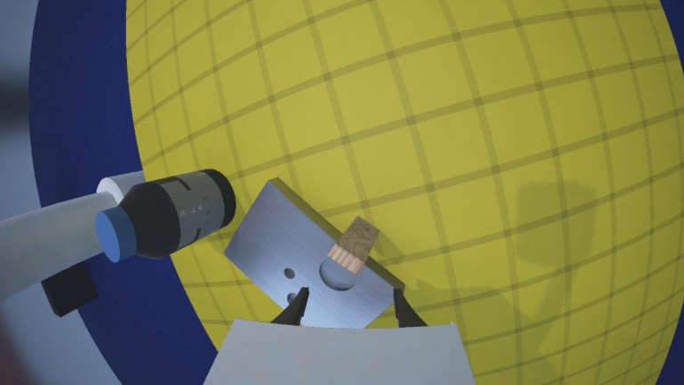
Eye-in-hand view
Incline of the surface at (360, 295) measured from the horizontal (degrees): 0
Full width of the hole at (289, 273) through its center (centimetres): 0.9
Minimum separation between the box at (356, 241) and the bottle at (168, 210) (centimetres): 9.3
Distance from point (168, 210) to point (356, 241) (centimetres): 11.3
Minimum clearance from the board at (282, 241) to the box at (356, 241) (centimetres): 0.9
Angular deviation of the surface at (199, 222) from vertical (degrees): 0
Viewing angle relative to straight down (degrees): 20
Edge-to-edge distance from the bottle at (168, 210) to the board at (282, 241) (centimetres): 1.3
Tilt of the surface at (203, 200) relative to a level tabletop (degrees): 90
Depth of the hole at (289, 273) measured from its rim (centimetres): 0.5
